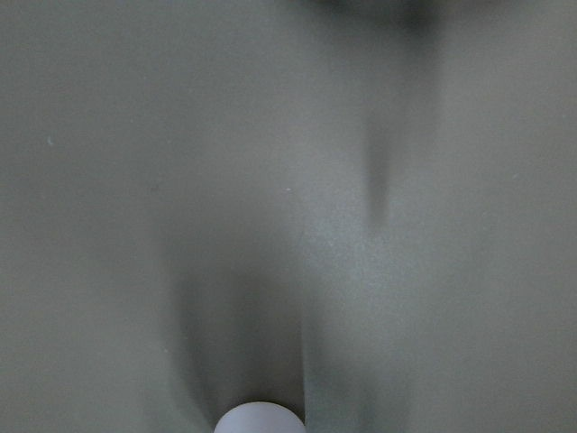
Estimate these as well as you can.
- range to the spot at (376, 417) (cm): 26.2
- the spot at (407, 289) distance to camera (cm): 22.8
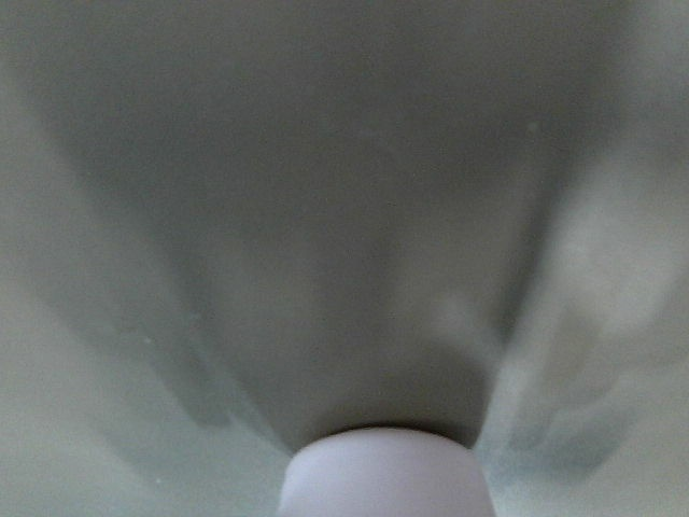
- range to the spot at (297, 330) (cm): 10.0
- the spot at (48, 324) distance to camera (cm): 10.3
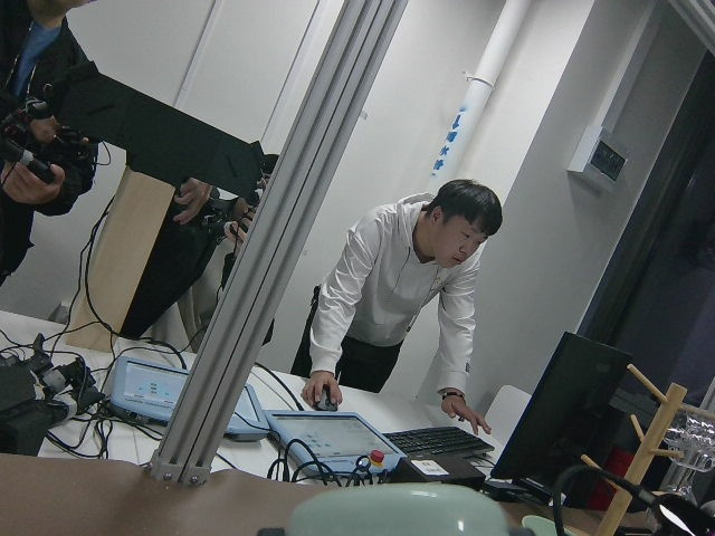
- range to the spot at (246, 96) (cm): 244.0
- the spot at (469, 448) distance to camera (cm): 140.4
